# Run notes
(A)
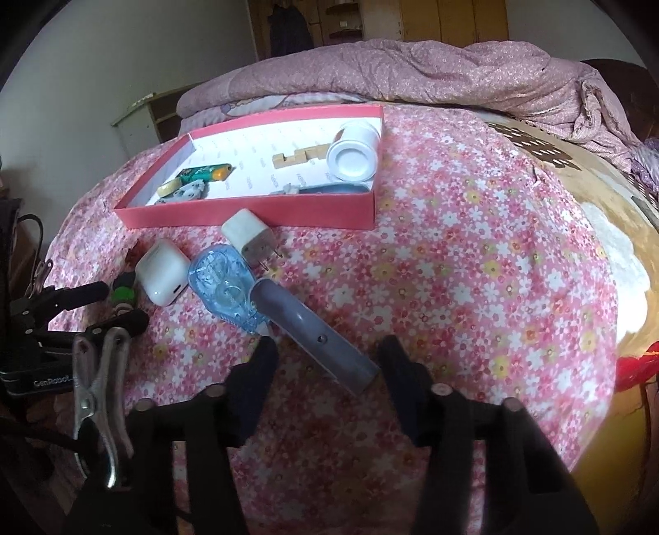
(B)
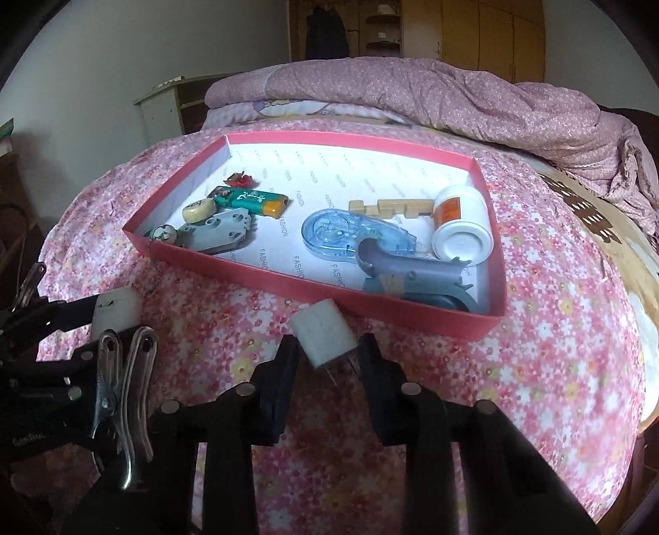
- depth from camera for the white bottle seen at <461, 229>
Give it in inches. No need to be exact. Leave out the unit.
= 5
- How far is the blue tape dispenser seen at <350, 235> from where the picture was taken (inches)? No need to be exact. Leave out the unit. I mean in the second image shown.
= 6
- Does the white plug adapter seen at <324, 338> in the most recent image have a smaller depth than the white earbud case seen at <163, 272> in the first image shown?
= yes
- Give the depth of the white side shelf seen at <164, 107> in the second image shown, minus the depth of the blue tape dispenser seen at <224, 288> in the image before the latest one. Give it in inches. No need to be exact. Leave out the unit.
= 32
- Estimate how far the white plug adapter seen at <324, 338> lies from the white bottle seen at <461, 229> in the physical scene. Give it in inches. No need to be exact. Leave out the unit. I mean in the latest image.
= 4
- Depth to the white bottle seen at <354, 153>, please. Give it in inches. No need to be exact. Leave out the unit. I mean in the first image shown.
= 7
